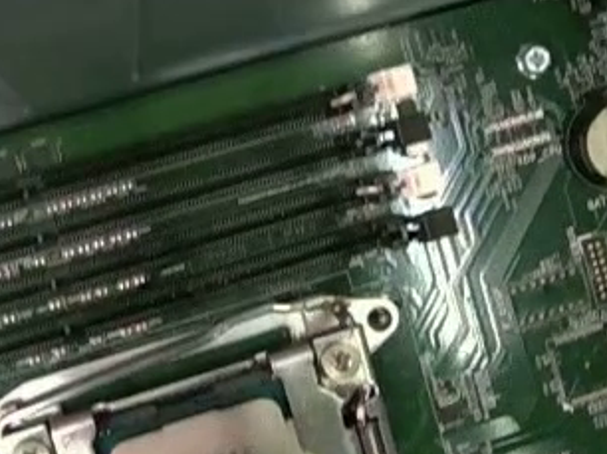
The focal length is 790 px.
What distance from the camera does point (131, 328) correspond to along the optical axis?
17.1 cm

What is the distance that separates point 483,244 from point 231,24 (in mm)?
89

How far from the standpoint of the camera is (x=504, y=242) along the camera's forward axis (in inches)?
7.55

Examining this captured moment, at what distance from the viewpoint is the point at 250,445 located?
172 mm

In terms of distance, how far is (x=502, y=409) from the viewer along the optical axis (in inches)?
7.60

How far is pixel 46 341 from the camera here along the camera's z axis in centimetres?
16.8

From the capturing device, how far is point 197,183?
0.567 feet

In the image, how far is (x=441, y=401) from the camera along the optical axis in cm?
19.0

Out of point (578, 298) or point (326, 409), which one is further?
point (578, 298)

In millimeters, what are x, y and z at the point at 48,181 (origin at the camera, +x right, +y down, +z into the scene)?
(-55, -10, 166)

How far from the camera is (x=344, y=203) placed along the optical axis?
0.18 metres

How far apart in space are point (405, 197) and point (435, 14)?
0.05m

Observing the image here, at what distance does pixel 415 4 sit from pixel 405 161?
0.03m

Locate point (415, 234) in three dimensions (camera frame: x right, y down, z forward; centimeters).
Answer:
(2.4, 0.2, 17.3)

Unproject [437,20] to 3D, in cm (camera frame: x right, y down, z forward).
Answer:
(3.1, -4.8, 18.6)

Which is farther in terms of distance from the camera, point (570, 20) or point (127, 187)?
point (570, 20)

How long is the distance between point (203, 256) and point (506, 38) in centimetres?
8.8

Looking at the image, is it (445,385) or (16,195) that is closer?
(16,195)

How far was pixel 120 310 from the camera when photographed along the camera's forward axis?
0.560 feet

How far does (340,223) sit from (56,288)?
6.5cm

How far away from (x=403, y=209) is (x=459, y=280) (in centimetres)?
2.5
